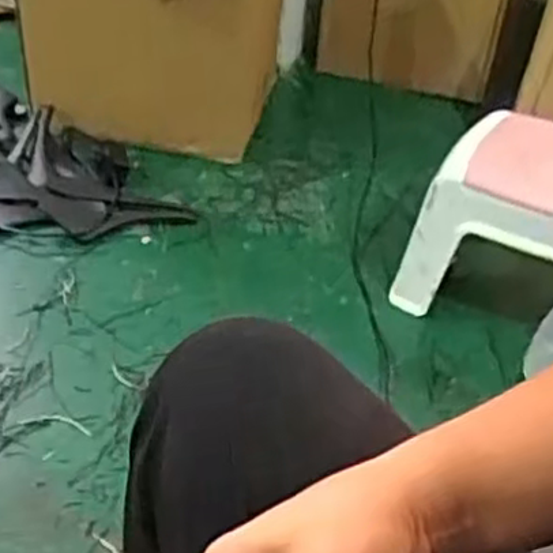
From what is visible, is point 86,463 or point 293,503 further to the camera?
point 86,463

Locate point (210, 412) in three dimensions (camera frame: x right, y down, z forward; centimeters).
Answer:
(-3.7, 7.6, 48.5)

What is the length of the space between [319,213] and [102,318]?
15.44 inches

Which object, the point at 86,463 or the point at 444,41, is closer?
the point at 86,463

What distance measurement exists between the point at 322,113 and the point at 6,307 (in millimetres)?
689

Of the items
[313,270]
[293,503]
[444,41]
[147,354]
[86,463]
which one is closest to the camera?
[293,503]

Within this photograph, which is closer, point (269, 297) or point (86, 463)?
point (86, 463)

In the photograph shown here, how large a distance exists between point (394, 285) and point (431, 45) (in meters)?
0.571

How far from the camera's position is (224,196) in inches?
53.83

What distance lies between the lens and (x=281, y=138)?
150.4cm

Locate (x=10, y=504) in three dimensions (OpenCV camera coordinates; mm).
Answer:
(-286, 245, 898)

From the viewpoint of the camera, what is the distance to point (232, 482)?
1.619 ft

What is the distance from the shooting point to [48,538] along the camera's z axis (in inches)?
34.33

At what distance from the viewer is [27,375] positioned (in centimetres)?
105.0

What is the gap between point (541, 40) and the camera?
1.384 metres

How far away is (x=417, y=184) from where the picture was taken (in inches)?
57.01

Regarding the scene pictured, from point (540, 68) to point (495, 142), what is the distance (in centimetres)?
27.9

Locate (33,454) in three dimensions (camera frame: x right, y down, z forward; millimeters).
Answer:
(-274, 200, 953)

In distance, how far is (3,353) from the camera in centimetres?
107.1

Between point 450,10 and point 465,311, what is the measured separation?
61.2 centimetres

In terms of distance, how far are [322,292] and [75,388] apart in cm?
36.4

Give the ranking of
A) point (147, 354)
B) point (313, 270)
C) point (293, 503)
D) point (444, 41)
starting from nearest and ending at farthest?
point (293, 503) < point (147, 354) < point (313, 270) < point (444, 41)

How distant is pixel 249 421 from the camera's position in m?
0.492
